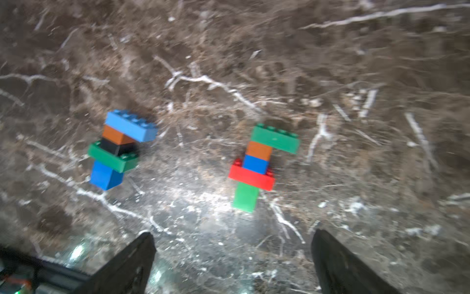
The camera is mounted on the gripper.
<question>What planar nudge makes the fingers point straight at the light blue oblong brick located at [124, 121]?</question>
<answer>left by 16.7 centimetres / up by 0.9 centimetres</answer>
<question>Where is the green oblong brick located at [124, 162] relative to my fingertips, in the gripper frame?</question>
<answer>left by 17.4 centimetres / down by 4.9 centimetres / forward by 15.6 centimetres</answer>
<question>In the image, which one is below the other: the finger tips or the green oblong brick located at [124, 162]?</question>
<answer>the finger tips</answer>
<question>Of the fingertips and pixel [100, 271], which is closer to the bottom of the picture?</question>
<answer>pixel [100, 271]</answer>
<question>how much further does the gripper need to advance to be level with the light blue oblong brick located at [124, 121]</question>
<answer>17.2 centimetres</answer>
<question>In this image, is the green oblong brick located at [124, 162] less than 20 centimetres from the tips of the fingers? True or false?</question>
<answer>false</answer>
